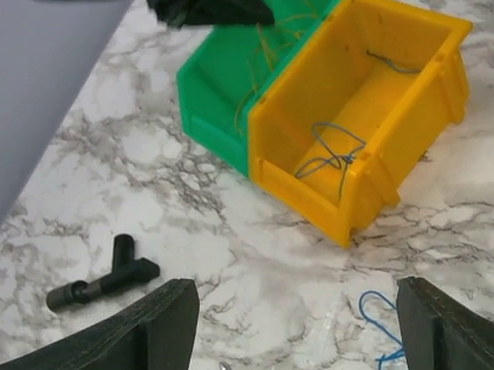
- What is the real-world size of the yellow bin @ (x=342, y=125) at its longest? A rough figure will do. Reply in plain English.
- I'd put the yellow bin @ (x=342, y=125) at 7 in.
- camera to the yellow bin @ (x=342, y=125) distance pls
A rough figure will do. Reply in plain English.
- Depth: 17 in.
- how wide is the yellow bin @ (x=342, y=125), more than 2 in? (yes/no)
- Yes
